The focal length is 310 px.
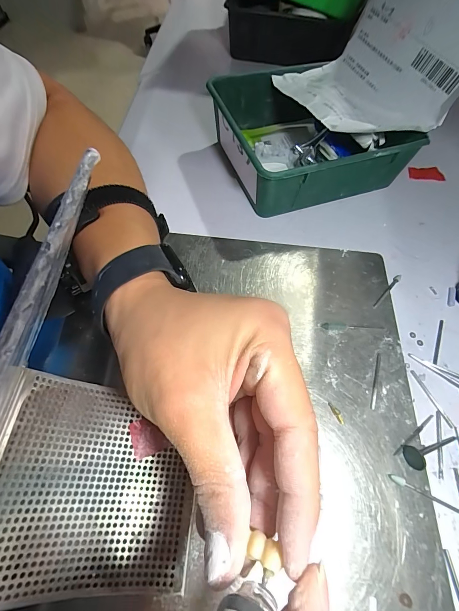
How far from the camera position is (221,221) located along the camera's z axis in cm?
29.5

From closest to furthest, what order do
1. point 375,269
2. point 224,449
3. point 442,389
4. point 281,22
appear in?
point 224,449 → point 442,389 → point 375,269 → point 281,22

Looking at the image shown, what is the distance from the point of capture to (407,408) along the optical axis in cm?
22.4

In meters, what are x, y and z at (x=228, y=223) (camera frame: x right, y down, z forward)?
(0.000, -0.081, 0.295)

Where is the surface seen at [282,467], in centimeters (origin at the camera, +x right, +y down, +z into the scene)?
(2.0, 6.0, 11.5)

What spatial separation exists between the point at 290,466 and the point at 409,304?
0.210 meters

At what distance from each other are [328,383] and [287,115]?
30.9 centimetres

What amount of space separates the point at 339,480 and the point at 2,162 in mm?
312

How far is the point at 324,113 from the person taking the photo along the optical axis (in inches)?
10.12

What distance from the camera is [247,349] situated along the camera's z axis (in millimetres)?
127

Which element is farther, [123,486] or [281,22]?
[281,22]

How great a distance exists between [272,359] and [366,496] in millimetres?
143

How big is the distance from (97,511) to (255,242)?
0.231 meters

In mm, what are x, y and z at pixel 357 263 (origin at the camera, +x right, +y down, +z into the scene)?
(120, -40, 282)

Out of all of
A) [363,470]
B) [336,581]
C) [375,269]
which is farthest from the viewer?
[375,269]

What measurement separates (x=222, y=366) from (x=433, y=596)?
0.616 ft

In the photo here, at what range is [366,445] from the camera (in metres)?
0.211

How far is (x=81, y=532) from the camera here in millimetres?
166

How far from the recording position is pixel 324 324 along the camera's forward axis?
0.819 ft

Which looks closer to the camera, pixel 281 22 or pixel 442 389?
pixel 442 389

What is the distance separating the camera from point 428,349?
24.5 centimetres

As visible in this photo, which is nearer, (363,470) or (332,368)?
(363,470)

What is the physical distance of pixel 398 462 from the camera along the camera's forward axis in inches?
8.15
